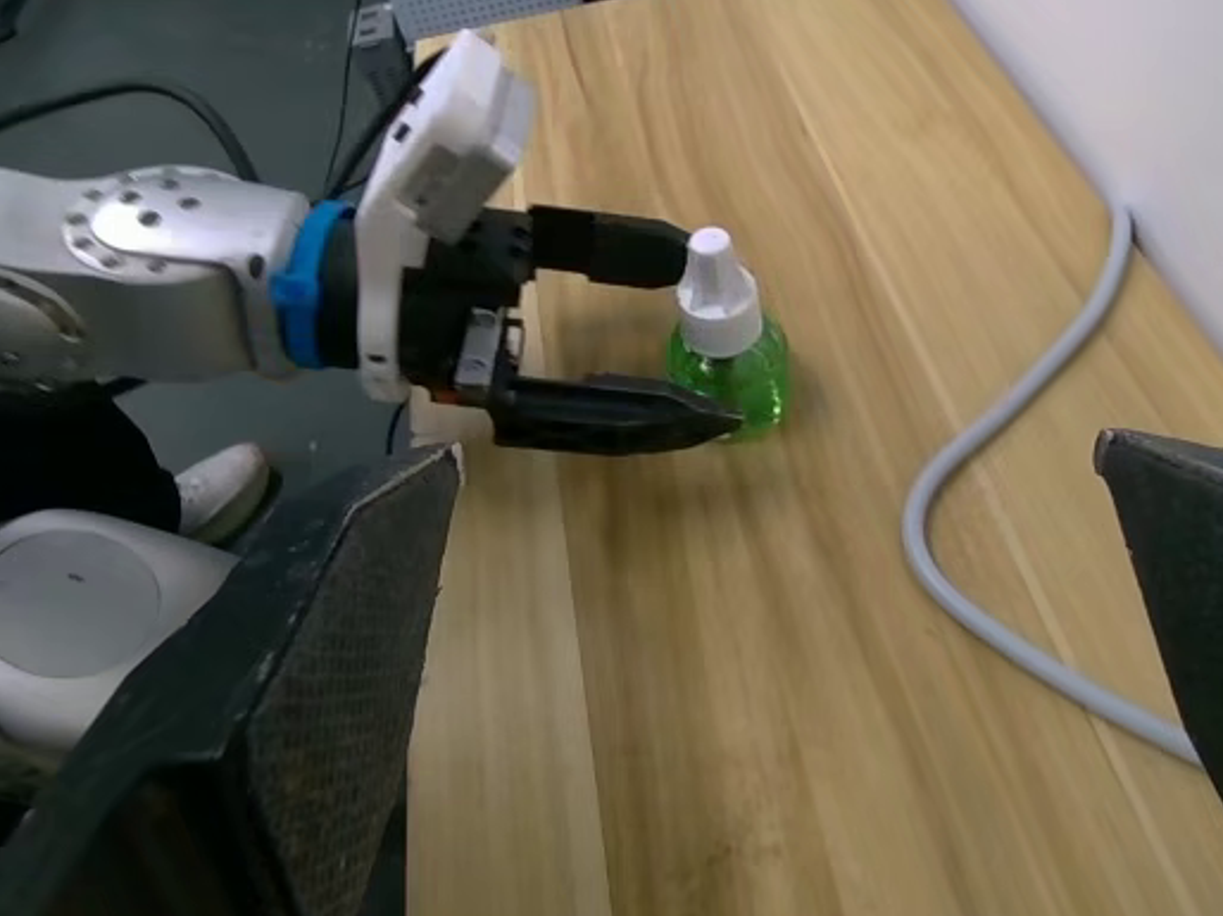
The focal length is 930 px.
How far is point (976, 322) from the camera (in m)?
0.390
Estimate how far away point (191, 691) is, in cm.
6.1
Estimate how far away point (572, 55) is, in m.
0.573
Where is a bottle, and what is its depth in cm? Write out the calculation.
Pixel: (729, 353)
Opposite edges: (683, 275), (767, 429)
Span in the image = √((767 − 683)² + (429 − 275)²) = 175 px
True span ≈ 6.9 cm
Distance = focal length × true span ÷ span in the image = 930 × 6.9 ÷ 175 = 36.7 cm
